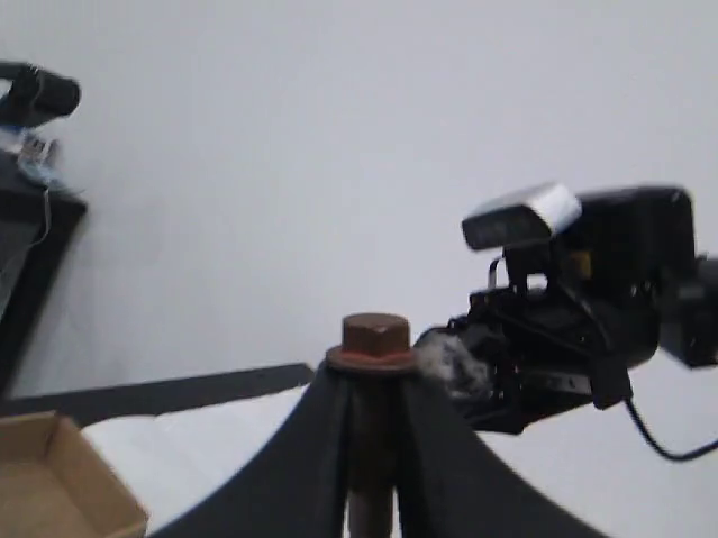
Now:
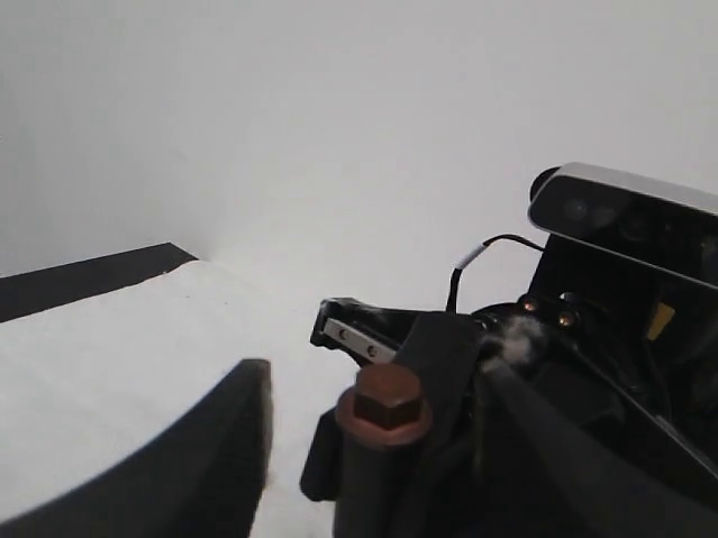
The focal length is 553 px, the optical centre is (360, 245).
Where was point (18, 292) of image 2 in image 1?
[190, 389]
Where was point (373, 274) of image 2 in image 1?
hidden
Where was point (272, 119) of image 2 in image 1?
[399, 258]
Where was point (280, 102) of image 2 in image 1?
[406, 244]
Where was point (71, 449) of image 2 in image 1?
hidden
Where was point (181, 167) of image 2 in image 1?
[322, 297]
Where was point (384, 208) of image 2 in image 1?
hidden
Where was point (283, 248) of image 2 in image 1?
hidden
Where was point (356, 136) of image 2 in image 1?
[471, 273]
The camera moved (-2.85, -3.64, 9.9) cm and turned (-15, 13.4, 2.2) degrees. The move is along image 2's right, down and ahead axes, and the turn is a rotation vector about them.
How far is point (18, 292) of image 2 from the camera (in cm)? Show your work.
In image 1: (190, 389)
Lens distortion: small
Corrected for the turn = (190, 389) rotated by (15, -13.4, -2.2) degrees = (47, 257)
Disparity in y = 257 - 292 = -35 px
Pixels from centre = 257 - 245 = 12 px
Depth = (focal length × move down - pixels from centre × move ahead) / disparity = (553 × (-3.64) - 12 × 9.9) / (-35) = (-2012.92 - 118.8) / (-35) = -2131.72 / (-35) = 60.9 cm
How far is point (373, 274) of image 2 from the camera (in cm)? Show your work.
In image 1: hidden, so can't triangulate
Depth ≈ 77.7 cm
